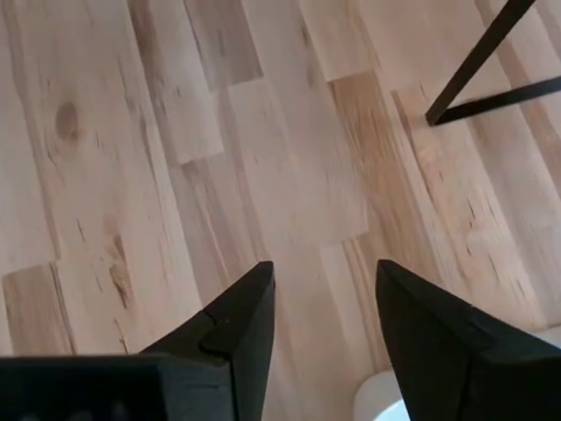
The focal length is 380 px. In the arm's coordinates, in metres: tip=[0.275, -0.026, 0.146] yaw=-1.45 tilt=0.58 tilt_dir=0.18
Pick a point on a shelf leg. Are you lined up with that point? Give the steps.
Shelf leg: pixel (475, 60)
Going straight down, the gripper lands at: (319, 287)
Gap right in the picture ≈ 0.084 m
Gap up in the picture ≈ 0.119 m
Picture right, in the arm's axes = (cos(yaw), sin(yaw)) = (cos(-1.45), sin(-1.45)) = (0.121, -0.993)
Picture up, in the arm's axes = (-sin(yaw), cos(yaw)) = (0.993, 0.121)
Move = gap right × picture right + gap up × picture up = 0.084 × (0.121, -0.993) + 0.119 × (0.993, 0.121) = (0.128, -0.069) m
Goal = tip + move = (0.275, -0.026) + (0.128, -0.069) = (0.403, -0.095) m
Length of the move = √(0.128² + (-0.069)²) = 0.145 m
Lined up (within 0.02 m)? 0.145 ≥ 0.02, so no
